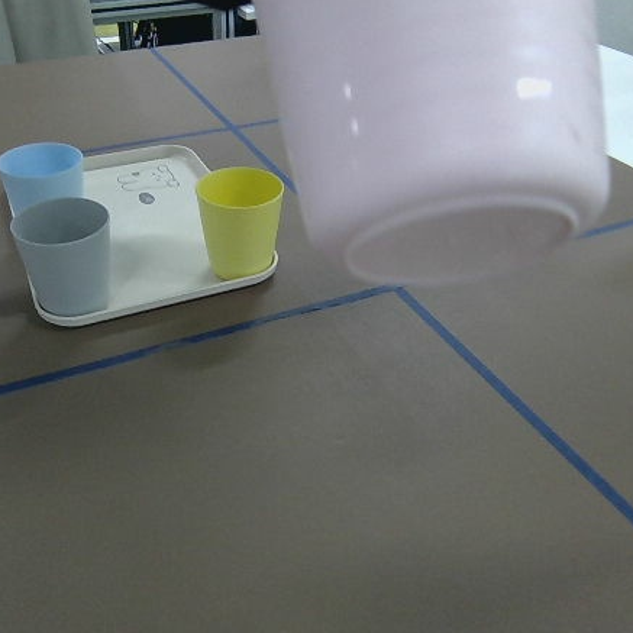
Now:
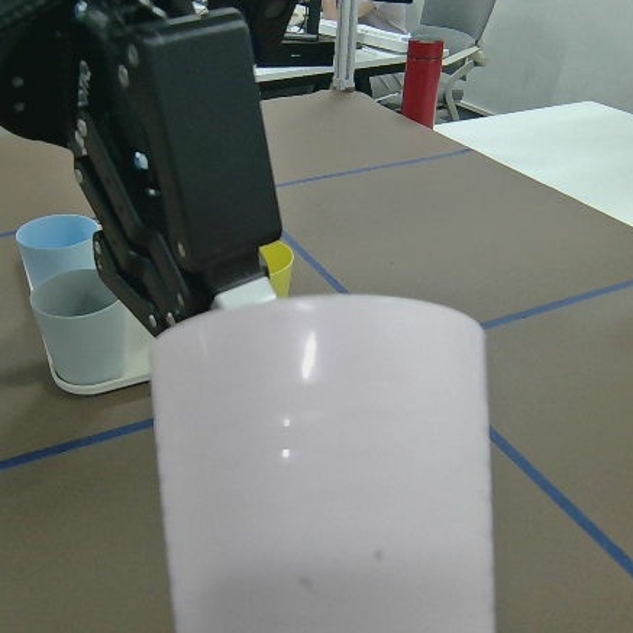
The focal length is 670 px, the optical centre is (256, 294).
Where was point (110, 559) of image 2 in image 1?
[93, 487]
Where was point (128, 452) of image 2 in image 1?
[112, 383]
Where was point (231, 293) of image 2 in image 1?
moved
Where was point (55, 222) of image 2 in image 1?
[38, 150]
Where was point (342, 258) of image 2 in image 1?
hidden
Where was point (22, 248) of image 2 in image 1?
[4, 177]
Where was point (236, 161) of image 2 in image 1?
moved
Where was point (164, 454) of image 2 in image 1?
moved
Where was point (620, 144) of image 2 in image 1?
[624, 86]
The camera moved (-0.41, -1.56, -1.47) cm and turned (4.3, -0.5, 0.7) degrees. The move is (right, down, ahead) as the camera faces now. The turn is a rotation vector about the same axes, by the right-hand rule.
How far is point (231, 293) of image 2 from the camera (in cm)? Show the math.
Same point in image 1: it moved, so can't triangulate
Estimated depth ≈ 20.5 cm
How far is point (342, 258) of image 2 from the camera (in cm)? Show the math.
Same point in image 1: hidden, so can't triangulate
Estimated depth ≈ 76.8 cm
